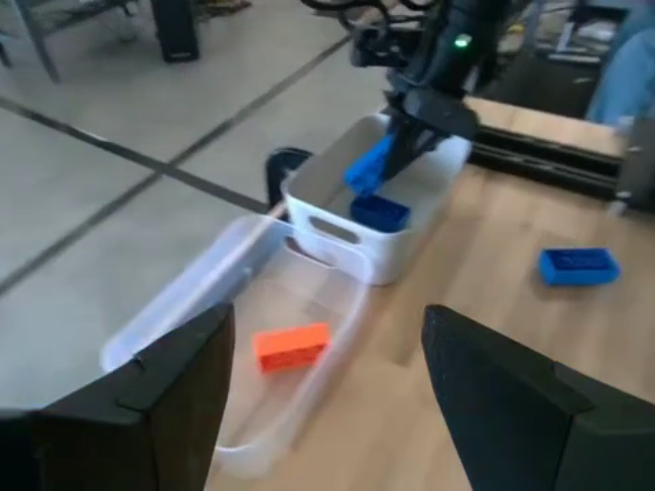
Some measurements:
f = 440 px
Could you check if the surface at (161, 199) is closer to the camera than 1 m? Answer in JSON.
=> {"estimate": false}
How far would I have to move to get from the surface at (292, 360) to the surface at (234, 23) in a straight line (m)? Answer in JSON.
=> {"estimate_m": 4.00}
Give me the range from the camera to the surface at (171, 139). Answer in m. Answer in JSON.
=> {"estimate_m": 2.37}
How distant is the surface at (517, 172) from the surface at (60, 26) (m)? Answer in JSON.
=> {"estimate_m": 3.69}
How far is the surface at (292, 360) from me, looking through this camera (m)? Answer in JSON.
=> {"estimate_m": 0.38}
